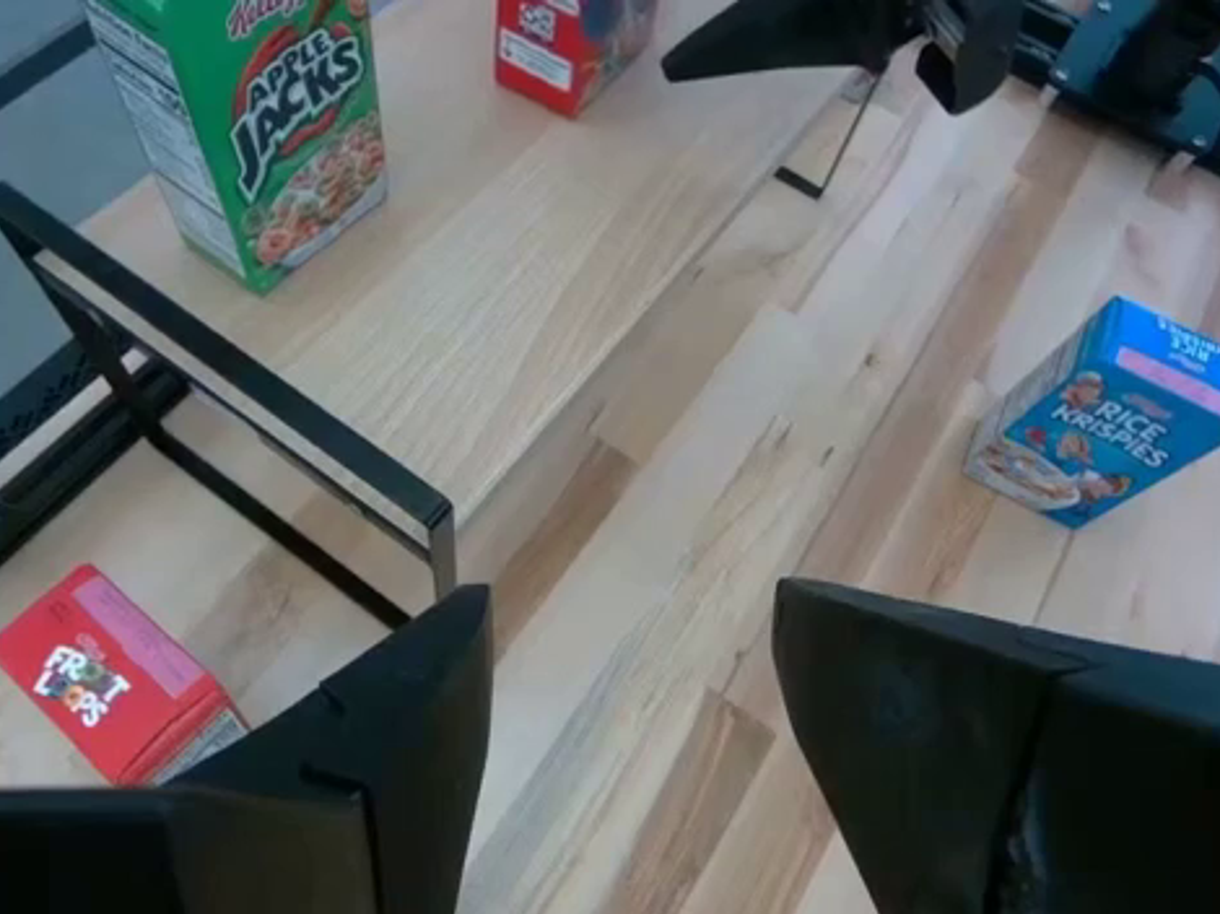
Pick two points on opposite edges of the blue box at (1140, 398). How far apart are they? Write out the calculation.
True size ≈ 12.3 cm
Edge pixels: (1026, 504), (1206, 338)
Apparent size = √((1206 − 1026)² + (504 − 338)²) = 245 px
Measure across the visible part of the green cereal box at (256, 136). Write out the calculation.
True size ≈ 8.1 cm
Edge pixels: (146, 149), (381, 123)
Apparent size = √((381 − 146)² + (149 − 123)²) = 236 px
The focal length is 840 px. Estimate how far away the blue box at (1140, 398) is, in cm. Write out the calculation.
Depth = focal length × true size / apparent size = 840 × 12.3 / 245 = 42.2 cm
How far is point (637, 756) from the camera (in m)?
0.402
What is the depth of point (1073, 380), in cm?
40.3
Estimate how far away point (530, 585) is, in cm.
43.6
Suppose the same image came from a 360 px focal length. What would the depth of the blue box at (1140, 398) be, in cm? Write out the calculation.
Depth = focal length × true size / apparent size = 360 × 12.3 / 245 = 18.1 cm
